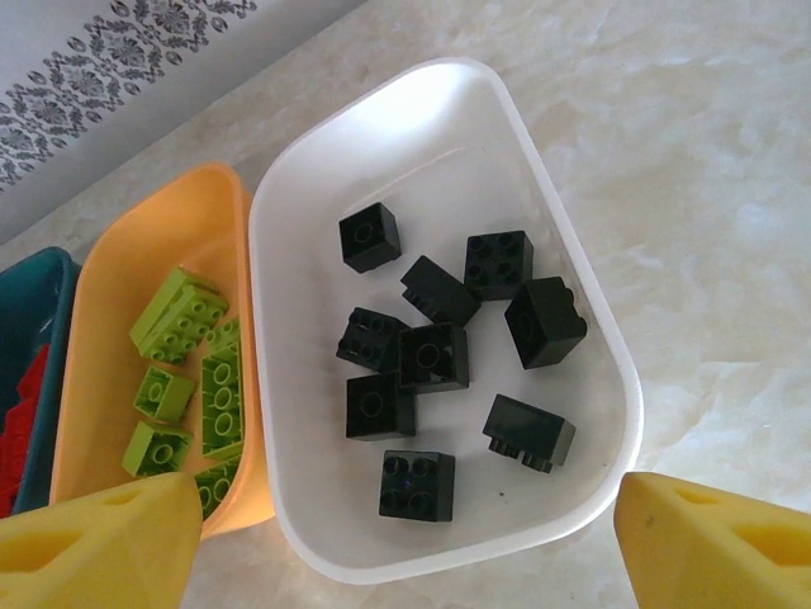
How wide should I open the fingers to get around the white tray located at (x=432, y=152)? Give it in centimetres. 16 centimetres.
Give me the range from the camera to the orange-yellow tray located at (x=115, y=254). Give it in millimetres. 382 millimetres.
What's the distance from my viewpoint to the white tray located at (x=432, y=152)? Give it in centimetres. 32 centimetres.
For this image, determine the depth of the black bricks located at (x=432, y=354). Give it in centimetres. 26 centimetres.
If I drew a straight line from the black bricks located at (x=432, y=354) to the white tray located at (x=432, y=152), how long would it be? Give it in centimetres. 14 centimetres.
